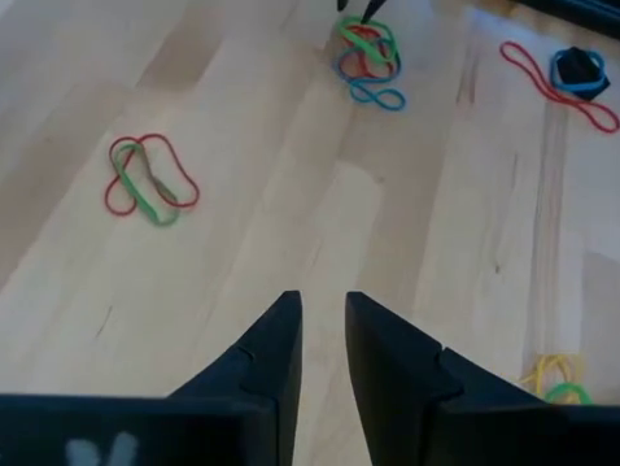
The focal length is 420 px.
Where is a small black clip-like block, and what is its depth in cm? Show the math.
Location: (580, 70)
Endpoints: (562, 55), (599, 92)
Size in the image = √((599 − 562)² + (92 − 55)²) = 52 px
True size ≈ 5.7 cm
Depth = focal length × true size / size in the image = 420 × 5.7 / 52 = 46.0 cm
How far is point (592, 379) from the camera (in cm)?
32.4
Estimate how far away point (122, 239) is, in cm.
31.4
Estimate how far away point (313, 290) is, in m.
0.320
